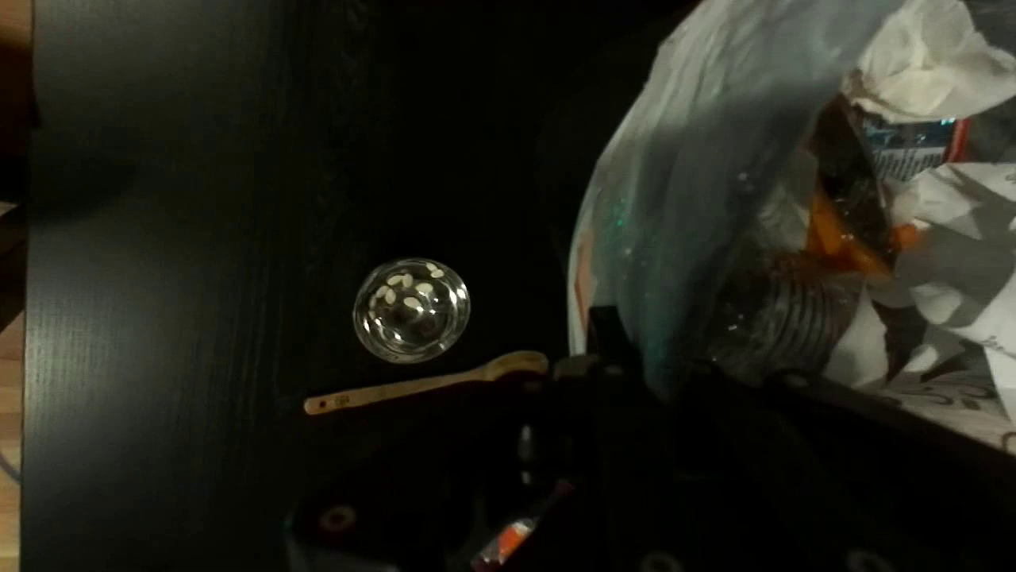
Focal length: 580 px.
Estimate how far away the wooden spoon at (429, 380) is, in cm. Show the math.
Actual size ≈ 31.2 cm
Endpoints: (304, 403), (547, 359)
Apparent size = √((547 - 304)² + (403 - 359)²) = 247 px
Distance = focal length · actual size / apparent size = 580 · 31.2 / 247 = 73.3 cm
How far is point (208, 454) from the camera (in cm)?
66.2
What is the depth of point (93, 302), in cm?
57.1
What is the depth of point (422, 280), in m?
0.669
